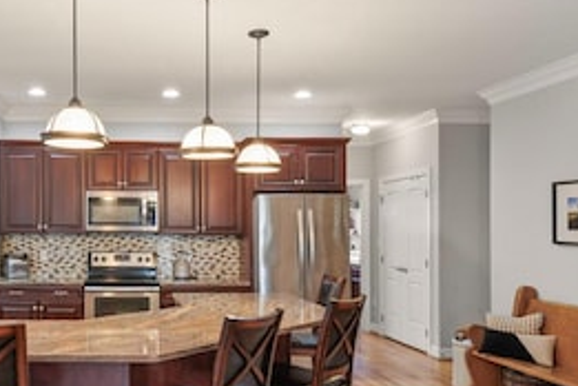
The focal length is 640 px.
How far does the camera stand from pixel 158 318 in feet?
11.3

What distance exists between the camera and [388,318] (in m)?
8.55

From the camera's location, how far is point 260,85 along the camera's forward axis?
575cm

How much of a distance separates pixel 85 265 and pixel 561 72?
14.6ft

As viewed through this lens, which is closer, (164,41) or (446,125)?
(164,41)

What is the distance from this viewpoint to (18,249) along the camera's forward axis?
6184mm

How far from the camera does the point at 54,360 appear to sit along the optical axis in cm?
239

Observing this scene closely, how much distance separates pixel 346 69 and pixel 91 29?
2.20m

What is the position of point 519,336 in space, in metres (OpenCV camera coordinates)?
(1.68, 1.11, 5.56)

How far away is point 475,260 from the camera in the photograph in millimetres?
7450

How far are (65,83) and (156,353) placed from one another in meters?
3.44

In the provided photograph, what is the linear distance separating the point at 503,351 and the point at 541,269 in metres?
0.78

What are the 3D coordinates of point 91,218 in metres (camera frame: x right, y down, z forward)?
(-1.99, 0.25, 6.21)

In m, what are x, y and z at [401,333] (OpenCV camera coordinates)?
(1.23, 1.67, 8.12)

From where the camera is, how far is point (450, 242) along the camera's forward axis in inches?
292

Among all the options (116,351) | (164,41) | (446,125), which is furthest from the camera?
(446,125)

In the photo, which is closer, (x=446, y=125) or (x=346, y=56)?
(x=346, y=56)

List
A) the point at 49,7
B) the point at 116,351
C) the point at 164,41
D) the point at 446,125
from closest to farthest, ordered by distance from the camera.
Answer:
the point at 116,351, the point at 49,7, the point at 164,41, the point at 446,125

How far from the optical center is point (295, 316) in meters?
3.77

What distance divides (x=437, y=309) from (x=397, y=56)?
3270mm

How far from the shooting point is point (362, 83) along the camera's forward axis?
588 centimetres

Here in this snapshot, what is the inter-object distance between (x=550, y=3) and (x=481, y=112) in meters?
3.38
